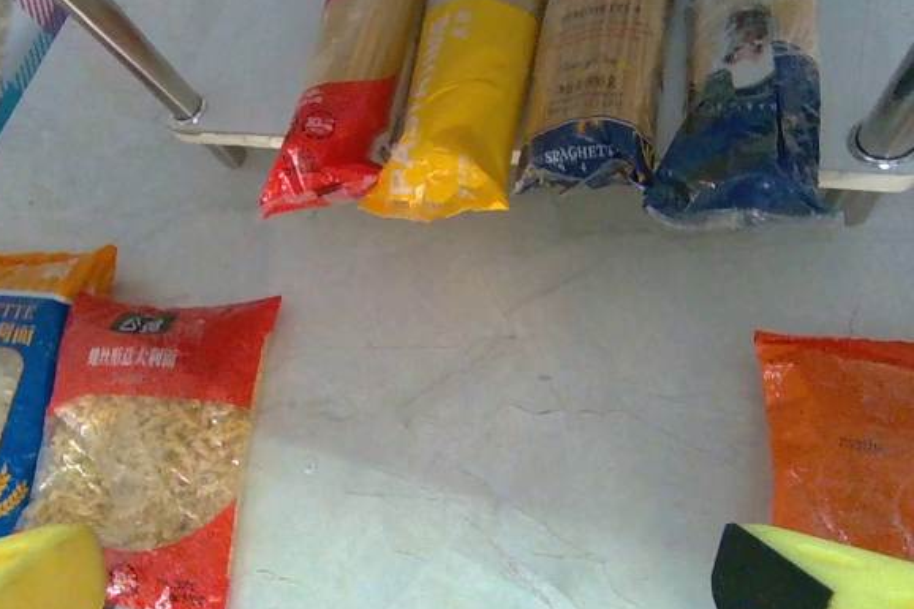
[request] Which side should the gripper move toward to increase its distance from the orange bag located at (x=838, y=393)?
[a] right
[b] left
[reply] [b]
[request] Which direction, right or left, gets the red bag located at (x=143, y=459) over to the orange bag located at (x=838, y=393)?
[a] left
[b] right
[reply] [b]
